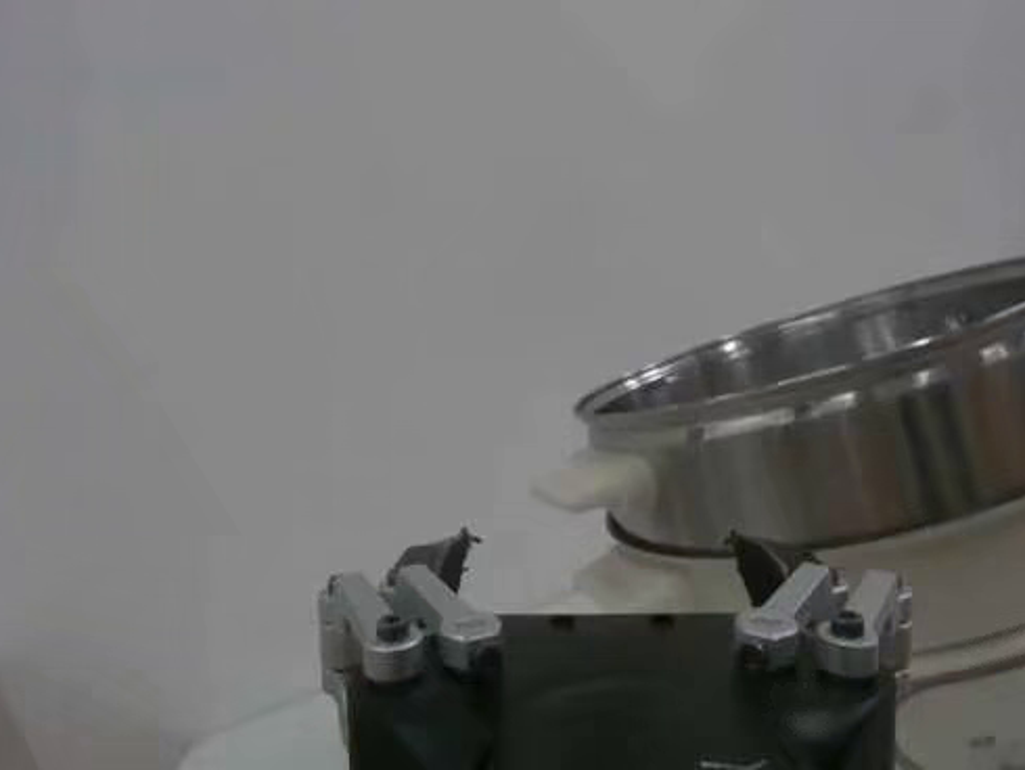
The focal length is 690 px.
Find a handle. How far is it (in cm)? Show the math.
Position in the image: (605, 480)
Edges: (594, 450), (594, 509)
Apparent size = 509 - 450 = 59 px
True size ≈ 3.2 cm
Distance from the camera = focal length × true size / apparent size = 690 × 3.2 / 59 = 37.4 cm
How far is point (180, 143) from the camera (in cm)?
63.3
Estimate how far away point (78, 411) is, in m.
0.638
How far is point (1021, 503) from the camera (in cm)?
26.8
